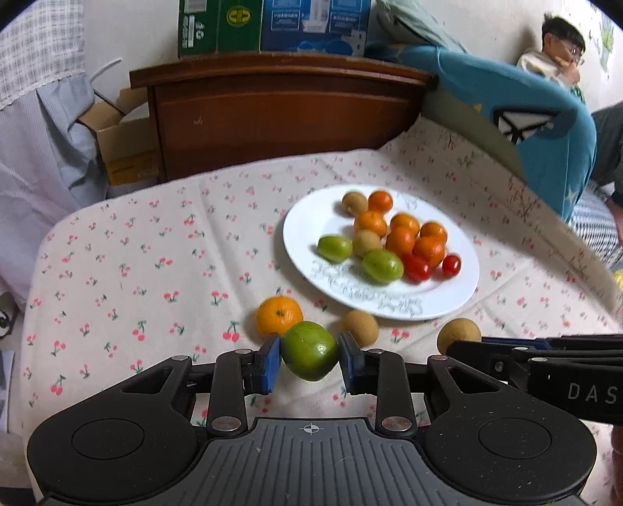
Tell which is farther away: the dark wooden headboard @ <273, 109> or the green fruit @ <310, 350>. The dark wooden headboard.
Depth reading at the blue cushion @ <526, 117>? Spell it out. Twenty-seven centimetres.
How much distance separates the camera from the white plate @ <448, 296>? Spell it out. Twenty-four centimetres.
